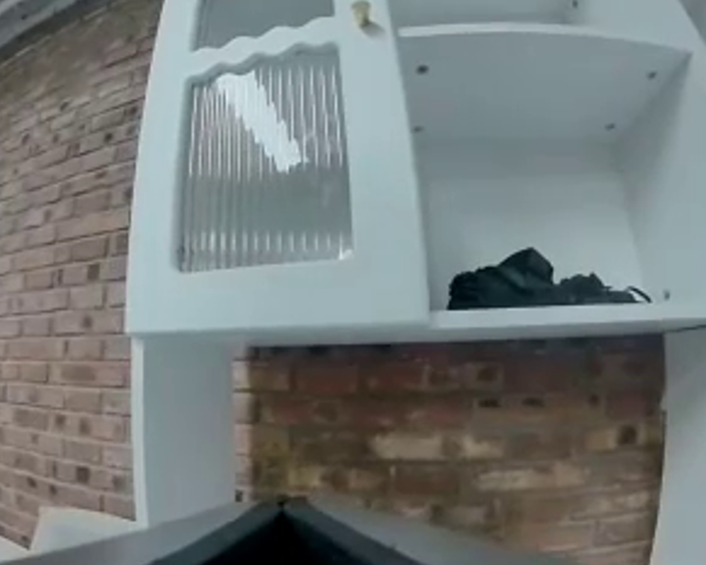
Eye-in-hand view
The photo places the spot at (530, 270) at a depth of 0.47 m.
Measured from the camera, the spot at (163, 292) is 0.33 m away.
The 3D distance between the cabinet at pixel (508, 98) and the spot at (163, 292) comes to 0.51 m.
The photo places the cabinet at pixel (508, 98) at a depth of 0.49 m.
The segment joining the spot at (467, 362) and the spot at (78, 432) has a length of 0.82 m.
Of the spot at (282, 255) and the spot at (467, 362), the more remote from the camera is the spot at (467, 362).
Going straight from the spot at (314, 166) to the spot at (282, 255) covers 0.09 m.
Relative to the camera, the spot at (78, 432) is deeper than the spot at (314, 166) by 0.28 m.
